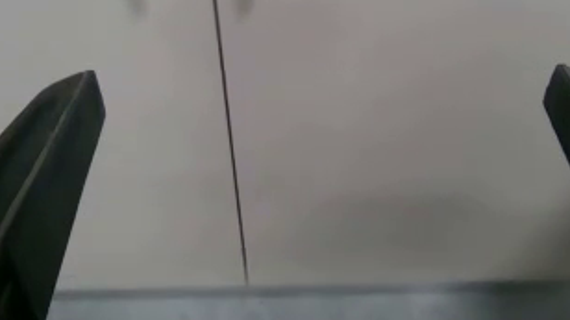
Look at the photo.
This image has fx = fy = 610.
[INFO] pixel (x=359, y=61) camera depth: 19.0 inches
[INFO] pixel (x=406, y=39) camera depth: 18.5 inches
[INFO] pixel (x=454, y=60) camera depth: 19.1 inches
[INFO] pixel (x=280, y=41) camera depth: 18.4 inches
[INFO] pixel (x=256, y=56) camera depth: 18.7 inches
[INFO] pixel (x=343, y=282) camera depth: 28.9 inches
